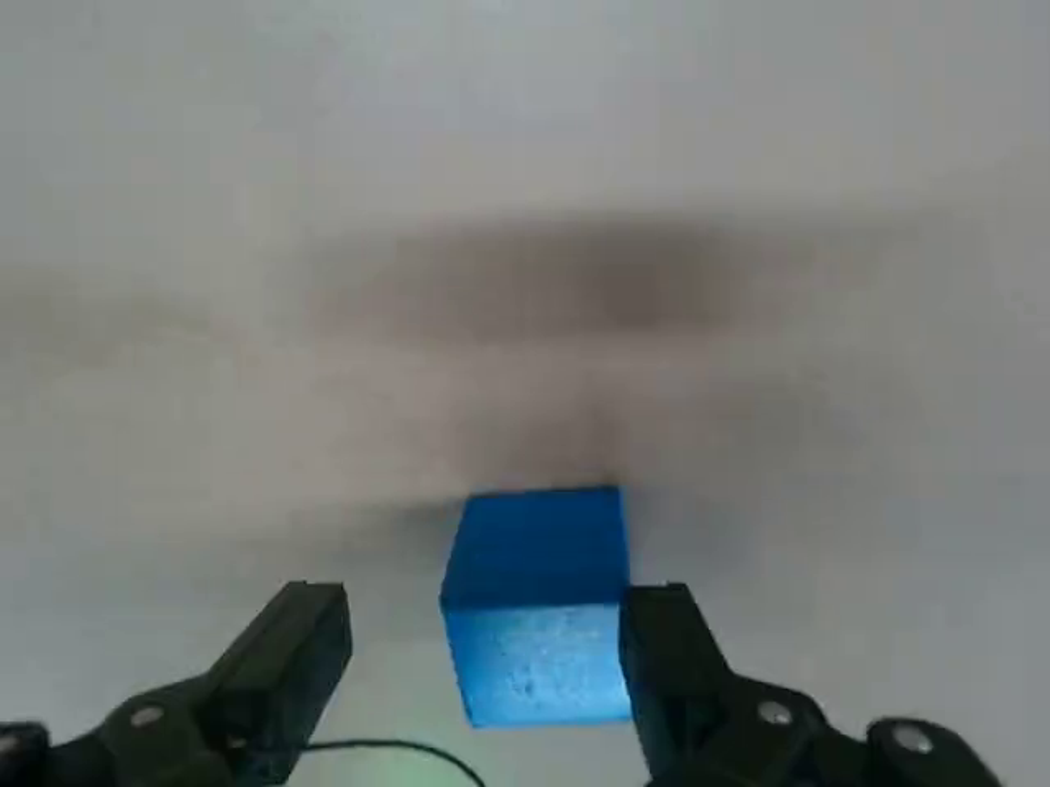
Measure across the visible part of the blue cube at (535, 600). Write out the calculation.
Real size ≈ 6.7 cm
Opposite edges: (530, 490), (541, 726)
Apparent size = sqrt((541 - 530)^2 + (726 - 490)^2) = 236 px
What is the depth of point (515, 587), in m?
0.16
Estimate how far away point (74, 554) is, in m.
0.22
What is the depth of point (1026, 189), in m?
0.16
